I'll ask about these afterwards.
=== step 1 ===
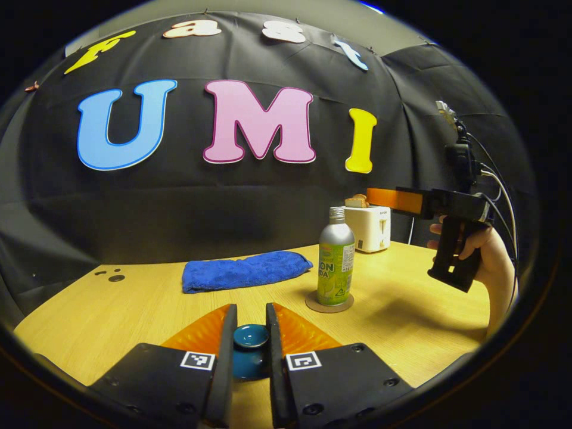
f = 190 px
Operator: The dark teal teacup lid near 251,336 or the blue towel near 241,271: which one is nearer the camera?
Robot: dark teal teacup lid
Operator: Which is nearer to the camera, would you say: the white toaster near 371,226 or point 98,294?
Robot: point 98,294
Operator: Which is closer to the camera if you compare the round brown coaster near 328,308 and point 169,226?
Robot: round brown coaster near 328,308
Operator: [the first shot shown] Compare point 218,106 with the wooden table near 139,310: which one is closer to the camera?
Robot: wooden table near 139,310
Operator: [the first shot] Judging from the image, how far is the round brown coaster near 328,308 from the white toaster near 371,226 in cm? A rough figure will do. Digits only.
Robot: 39
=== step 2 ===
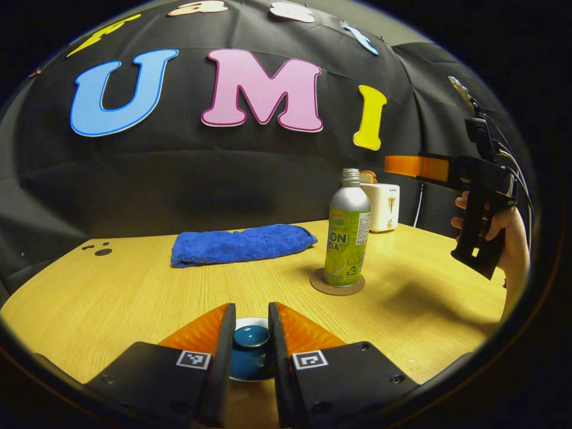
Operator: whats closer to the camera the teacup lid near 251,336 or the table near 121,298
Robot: teacup lid
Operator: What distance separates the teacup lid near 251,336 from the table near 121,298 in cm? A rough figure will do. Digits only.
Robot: 25
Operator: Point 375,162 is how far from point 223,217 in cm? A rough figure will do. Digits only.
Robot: 64
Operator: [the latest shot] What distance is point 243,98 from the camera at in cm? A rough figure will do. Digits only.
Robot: 43
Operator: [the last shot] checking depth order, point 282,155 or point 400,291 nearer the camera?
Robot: point 400,291
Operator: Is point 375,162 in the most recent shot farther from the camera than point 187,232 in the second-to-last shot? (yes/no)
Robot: Yes
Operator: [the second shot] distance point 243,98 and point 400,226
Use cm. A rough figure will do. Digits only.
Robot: 74
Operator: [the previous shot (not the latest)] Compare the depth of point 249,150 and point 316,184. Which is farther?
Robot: point 316,184
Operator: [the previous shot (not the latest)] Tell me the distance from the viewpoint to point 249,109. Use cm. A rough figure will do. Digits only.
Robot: 50
